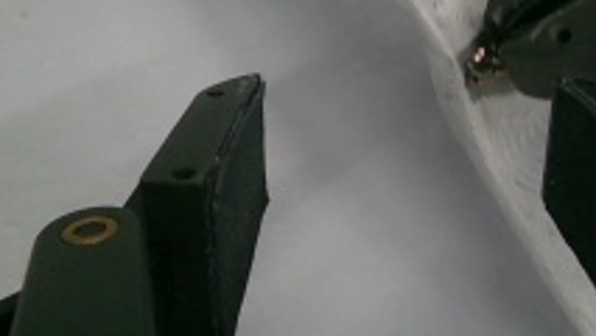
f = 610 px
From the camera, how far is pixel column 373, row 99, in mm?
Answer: Estimated at 157 mm.
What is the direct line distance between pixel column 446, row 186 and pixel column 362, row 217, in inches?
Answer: Around 1.0 in, point to point.
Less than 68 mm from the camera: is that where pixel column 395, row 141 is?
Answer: No.
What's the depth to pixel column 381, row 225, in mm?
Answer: The depth is 148 mm.
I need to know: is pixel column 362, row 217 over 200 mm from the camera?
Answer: No.
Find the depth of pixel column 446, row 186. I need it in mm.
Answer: Approximately 155 mm.
